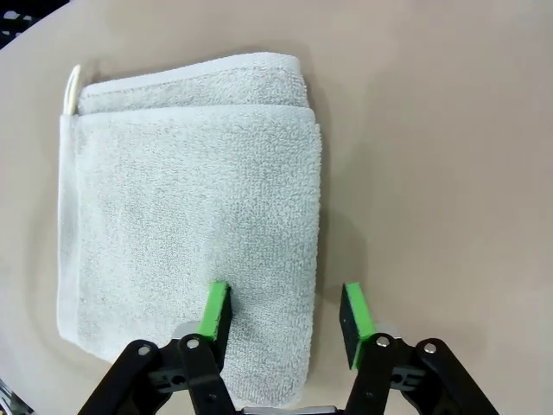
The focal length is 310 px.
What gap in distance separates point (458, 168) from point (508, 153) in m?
0.029

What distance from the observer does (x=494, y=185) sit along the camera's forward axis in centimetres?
12.5

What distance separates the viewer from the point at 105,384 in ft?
0.252

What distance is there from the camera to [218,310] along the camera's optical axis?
0.398ft

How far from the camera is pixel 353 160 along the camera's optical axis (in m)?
0.142

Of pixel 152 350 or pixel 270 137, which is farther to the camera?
pixel 270 137

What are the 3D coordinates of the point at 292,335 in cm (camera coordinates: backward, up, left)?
(-14.5, -5.9, -0.7)

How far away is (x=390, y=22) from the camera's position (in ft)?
0.399

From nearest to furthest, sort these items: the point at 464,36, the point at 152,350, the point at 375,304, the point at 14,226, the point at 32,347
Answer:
the point at 152,350 < the point at 464,36 < the point at 375,304 < the point at 14,226 < the point at 32,347

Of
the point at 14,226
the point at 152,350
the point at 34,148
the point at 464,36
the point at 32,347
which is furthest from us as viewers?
the point at 32,347

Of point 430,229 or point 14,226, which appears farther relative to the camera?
point 14,226

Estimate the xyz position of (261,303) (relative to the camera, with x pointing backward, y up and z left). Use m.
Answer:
(-0.143, -0.042, 0.008)

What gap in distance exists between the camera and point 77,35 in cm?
17.0

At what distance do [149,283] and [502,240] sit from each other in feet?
0.615

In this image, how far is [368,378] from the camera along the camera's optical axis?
0.080 meters

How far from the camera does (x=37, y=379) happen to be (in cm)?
33.9

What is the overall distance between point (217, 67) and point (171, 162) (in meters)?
0.049

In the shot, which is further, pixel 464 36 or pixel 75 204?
pixel 75 204

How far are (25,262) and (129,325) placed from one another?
195mm

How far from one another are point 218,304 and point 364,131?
0.330 ft

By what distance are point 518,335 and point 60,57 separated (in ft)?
1.208

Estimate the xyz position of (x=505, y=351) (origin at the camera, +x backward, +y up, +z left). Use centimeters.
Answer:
(-13.9, -8.2, -13.7)

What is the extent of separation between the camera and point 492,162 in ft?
0.404
